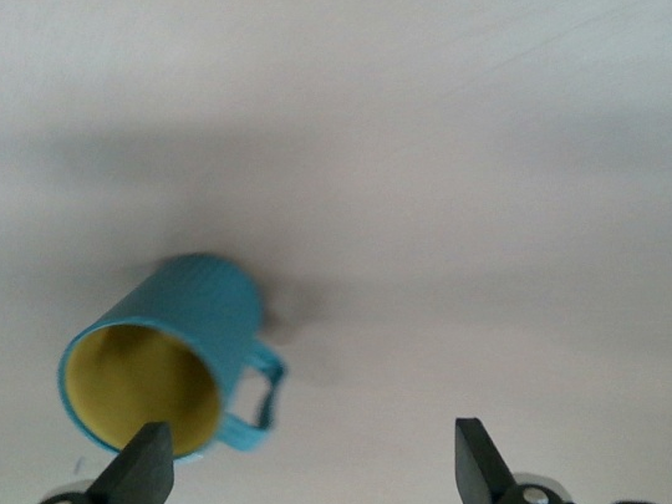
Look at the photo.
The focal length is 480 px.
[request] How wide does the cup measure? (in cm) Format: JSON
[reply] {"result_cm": 10.8}
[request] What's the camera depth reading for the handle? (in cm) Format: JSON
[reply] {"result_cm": 27.5}
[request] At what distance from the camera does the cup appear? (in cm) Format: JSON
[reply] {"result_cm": 27.6}
